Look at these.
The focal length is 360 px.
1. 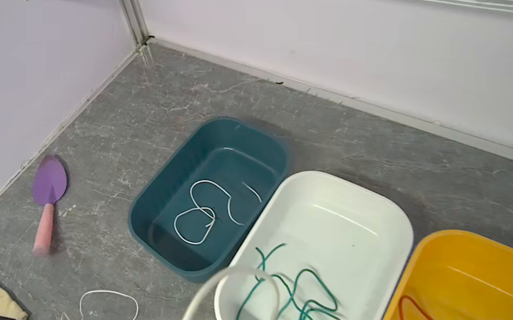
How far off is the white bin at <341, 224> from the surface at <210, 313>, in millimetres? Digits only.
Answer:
217
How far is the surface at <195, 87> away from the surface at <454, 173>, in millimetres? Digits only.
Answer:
453
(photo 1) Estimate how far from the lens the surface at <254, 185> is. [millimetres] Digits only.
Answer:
588
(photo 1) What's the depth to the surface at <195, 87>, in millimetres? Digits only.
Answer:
738
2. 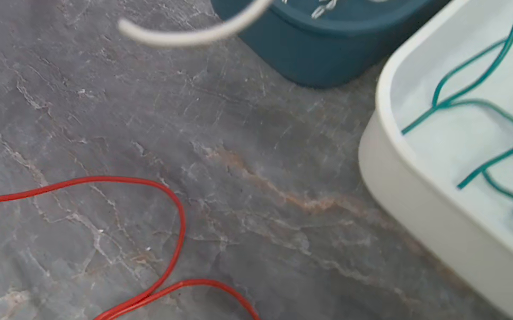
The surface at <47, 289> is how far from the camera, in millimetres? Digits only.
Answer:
194
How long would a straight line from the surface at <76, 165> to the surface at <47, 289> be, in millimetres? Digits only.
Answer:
82
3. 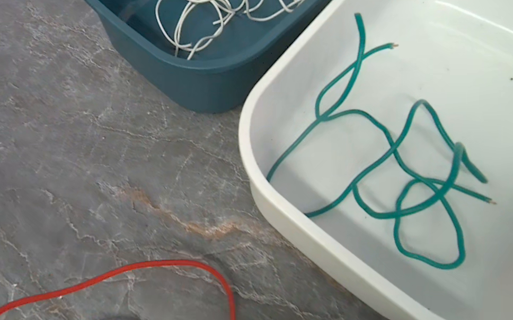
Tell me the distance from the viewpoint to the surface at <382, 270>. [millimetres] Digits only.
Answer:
233
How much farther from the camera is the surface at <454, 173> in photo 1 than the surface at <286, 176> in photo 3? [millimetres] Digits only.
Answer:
342
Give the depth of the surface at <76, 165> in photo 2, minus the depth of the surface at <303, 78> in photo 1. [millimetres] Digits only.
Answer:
-498
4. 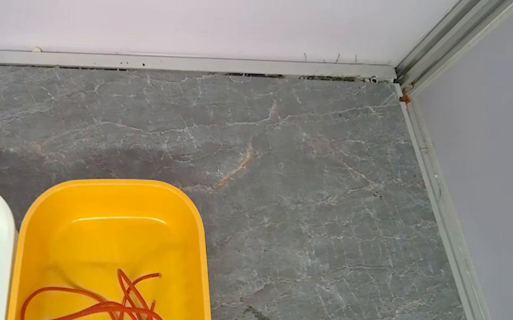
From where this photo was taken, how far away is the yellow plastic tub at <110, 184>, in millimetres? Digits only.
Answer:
309
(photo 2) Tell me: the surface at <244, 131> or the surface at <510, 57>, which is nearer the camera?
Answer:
surface at <244, 131>
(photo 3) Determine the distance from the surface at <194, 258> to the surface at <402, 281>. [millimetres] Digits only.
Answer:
121
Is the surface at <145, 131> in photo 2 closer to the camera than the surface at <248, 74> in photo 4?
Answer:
yes
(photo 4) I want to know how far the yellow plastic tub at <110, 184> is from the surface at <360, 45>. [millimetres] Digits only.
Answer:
403
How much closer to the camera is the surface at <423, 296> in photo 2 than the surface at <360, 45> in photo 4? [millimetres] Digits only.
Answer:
331
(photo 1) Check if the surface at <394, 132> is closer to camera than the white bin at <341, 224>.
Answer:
no
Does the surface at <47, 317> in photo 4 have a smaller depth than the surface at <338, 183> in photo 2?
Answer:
no
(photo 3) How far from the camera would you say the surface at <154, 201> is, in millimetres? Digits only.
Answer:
239
